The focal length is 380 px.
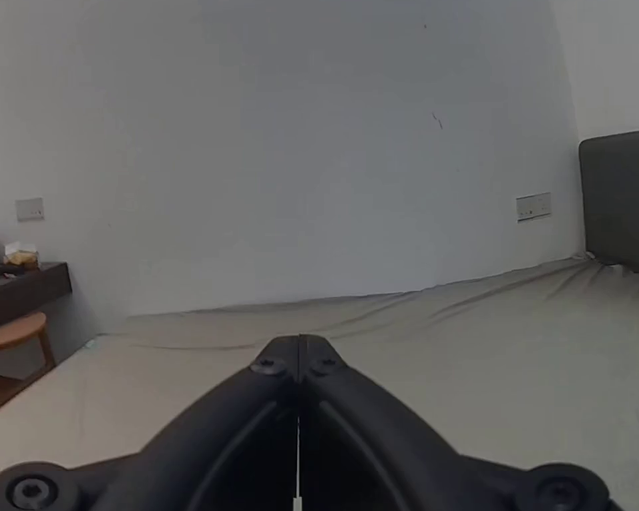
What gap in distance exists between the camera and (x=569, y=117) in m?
1.364

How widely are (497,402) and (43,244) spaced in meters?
1.788

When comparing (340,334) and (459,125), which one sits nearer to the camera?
(340,334)

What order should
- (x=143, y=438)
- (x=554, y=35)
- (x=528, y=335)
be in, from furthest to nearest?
(x=554, y=35) → (x=528, y=335) → (x=143, y=438)

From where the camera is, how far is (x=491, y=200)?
142.6 cm

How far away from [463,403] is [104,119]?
1.581 m

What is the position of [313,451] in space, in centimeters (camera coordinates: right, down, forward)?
(-0.1, 5.2, 9.4)

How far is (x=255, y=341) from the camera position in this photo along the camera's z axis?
118.4 cm

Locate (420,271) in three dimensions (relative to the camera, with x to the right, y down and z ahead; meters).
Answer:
(0.398, 0.070, 1.474)

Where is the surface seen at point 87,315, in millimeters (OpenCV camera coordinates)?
(-1025, 317, 1506)

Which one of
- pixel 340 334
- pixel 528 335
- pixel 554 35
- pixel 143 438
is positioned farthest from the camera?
pixel 554 35

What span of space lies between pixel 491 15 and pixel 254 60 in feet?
3.386

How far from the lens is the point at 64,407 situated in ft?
2.587

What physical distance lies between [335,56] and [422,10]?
424 millimetres

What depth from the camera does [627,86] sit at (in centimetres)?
101.0

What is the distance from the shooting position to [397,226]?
1.438m

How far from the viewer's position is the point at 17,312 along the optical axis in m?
1.116

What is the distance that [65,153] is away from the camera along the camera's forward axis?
4.442ft

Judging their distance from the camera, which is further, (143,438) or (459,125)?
(459,125)

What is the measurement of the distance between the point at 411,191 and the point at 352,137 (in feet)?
1.010

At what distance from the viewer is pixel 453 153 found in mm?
1387

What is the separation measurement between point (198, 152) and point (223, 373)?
833 millimetres

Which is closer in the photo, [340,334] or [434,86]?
[340,334]
